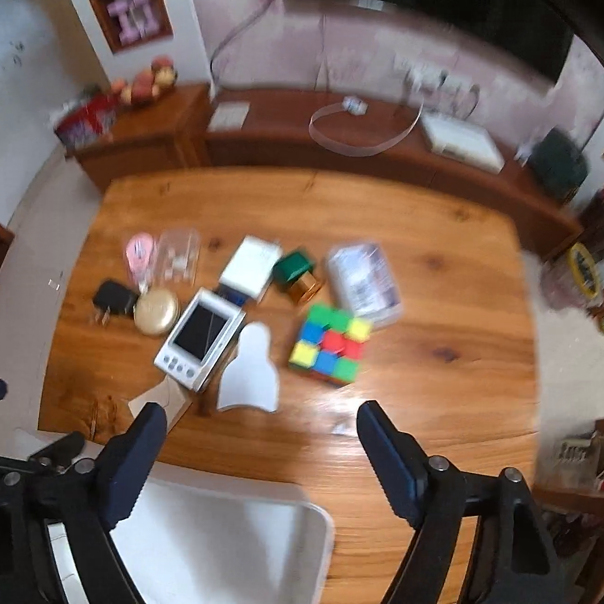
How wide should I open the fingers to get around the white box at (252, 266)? roughly 0.044 m
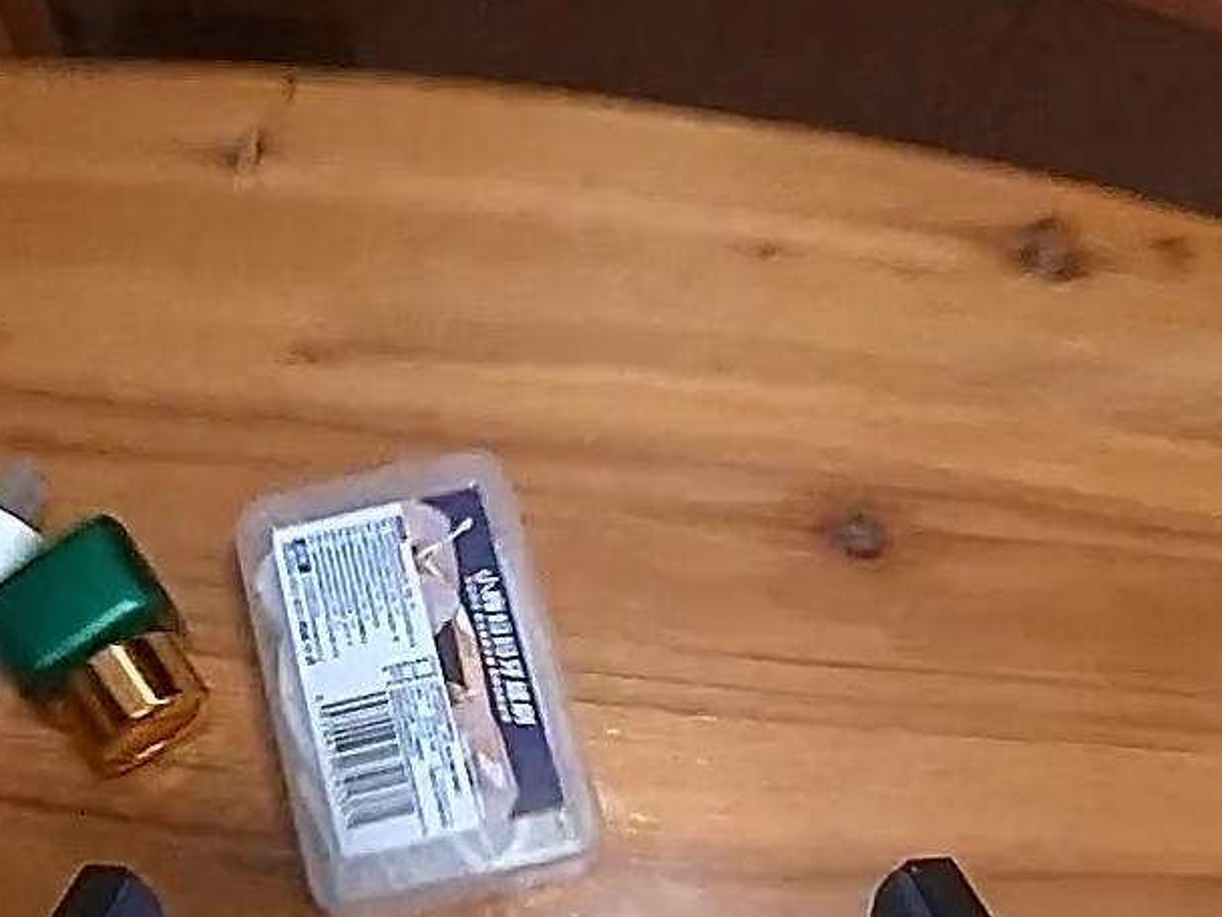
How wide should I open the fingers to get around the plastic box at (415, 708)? roughly 0.056 m
